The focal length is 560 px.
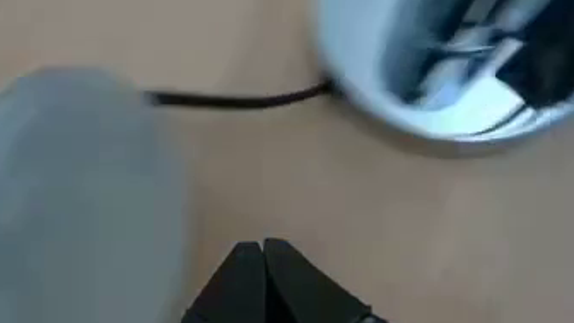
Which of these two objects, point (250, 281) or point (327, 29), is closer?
point (250, 281)

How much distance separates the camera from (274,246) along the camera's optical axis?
0.104 metres

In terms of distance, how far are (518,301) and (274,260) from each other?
0.133 meters

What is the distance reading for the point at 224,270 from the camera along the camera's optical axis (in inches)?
3.48

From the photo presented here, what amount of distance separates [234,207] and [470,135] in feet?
0.290

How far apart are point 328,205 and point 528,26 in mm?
97

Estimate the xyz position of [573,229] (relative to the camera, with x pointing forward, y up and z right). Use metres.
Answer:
(0.200, -0.023, 0.096)

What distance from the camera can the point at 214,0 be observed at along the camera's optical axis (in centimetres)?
22.9

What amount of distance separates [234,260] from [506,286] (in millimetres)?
135

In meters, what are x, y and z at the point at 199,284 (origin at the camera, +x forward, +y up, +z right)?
(0.205, -0.046, -0.033)

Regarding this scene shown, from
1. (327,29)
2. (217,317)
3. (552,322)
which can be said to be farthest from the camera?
(327,29)

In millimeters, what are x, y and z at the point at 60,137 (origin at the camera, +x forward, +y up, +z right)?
(147, 7, -63)

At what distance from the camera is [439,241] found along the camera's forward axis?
202 millimetres

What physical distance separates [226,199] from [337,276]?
50 mm

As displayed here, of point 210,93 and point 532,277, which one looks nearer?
point 532,277

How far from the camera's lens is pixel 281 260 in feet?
0.311

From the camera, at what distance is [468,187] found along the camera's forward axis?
205 mm

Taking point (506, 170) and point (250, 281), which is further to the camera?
point (506, 170)

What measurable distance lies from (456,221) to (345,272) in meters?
0.043

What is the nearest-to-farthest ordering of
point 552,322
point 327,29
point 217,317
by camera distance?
1. point 217,317
2. point 552,322
3. point 327,29

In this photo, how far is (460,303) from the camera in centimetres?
19.7

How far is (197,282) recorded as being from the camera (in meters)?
0.206

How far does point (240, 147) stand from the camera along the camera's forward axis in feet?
0.706
